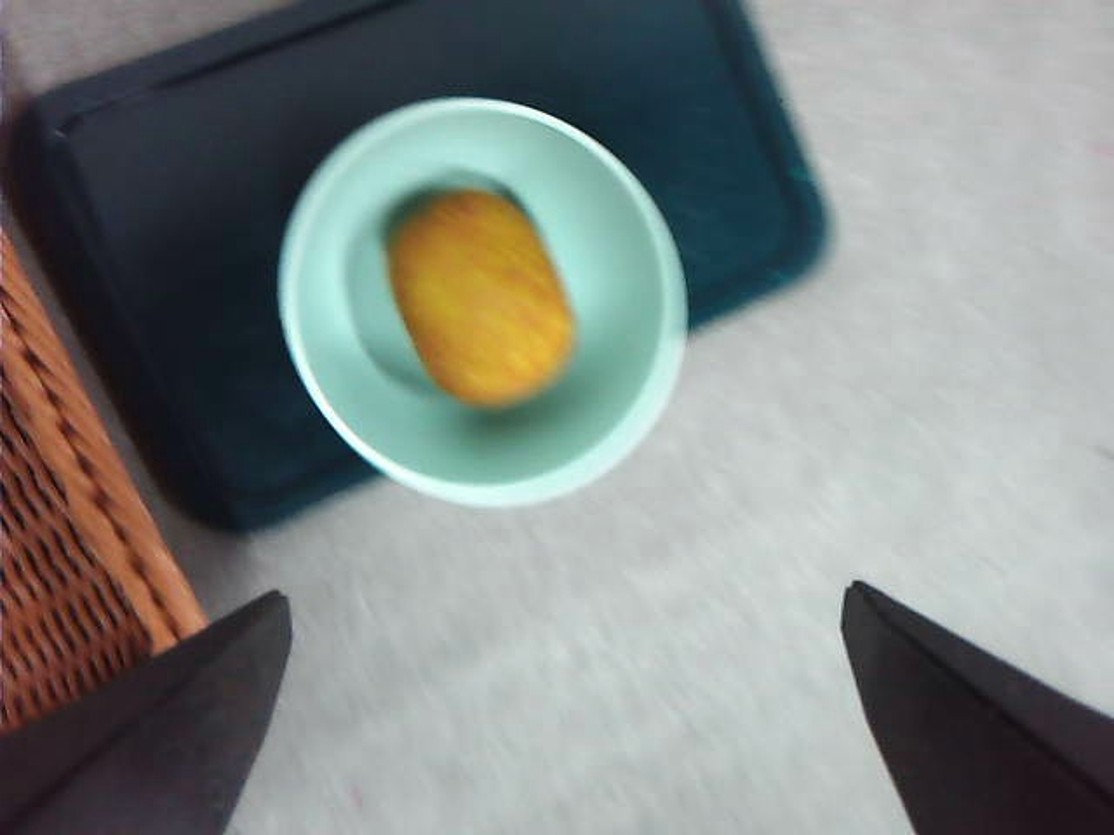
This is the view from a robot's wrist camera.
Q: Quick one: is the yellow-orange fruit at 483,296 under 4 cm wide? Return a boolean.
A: false
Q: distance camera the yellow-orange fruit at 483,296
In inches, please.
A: About 10.1 in from the camera.
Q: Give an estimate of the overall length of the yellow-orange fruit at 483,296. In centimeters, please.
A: That's around 7.5 cm.
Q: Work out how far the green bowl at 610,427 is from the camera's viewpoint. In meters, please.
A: That's 0.262 m.
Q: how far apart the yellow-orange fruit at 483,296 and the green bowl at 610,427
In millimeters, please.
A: Roughly 60 mm in a straight line.
